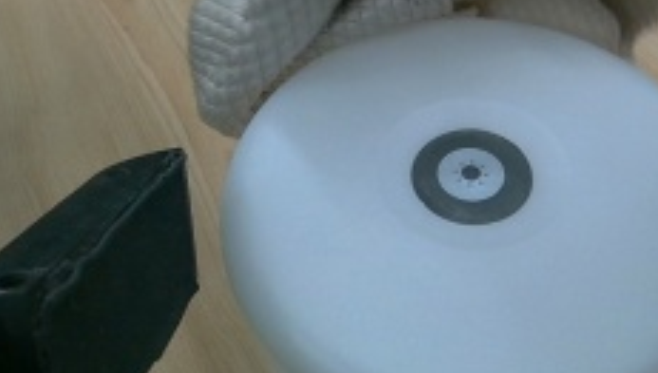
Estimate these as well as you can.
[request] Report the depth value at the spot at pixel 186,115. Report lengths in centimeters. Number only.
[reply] 28.9
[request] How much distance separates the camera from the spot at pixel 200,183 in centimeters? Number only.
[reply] 26.4
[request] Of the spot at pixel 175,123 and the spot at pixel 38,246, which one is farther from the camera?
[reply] spot at pixel 175,123
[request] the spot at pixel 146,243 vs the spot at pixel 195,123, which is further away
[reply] spot at pixel 195,123
